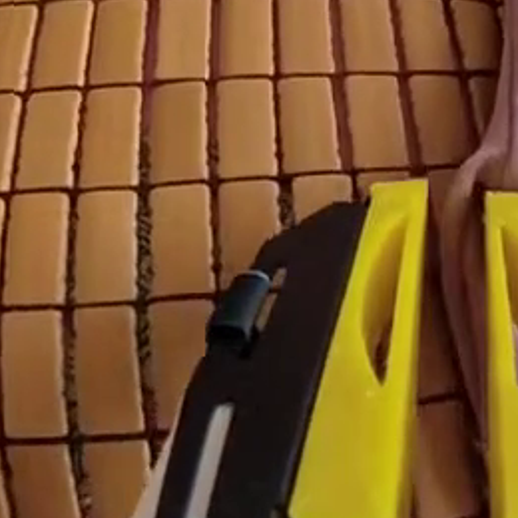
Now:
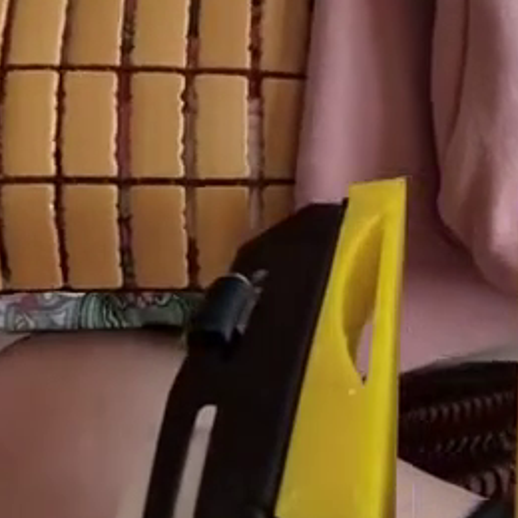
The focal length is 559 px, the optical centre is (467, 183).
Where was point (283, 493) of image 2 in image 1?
on the gripper
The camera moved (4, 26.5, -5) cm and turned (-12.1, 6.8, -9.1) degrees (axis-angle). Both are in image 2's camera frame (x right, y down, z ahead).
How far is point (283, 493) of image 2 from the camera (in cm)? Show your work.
In image 1: it moves with the camera, so can't triangulate
Depth by eye ≈ 6.2 cm
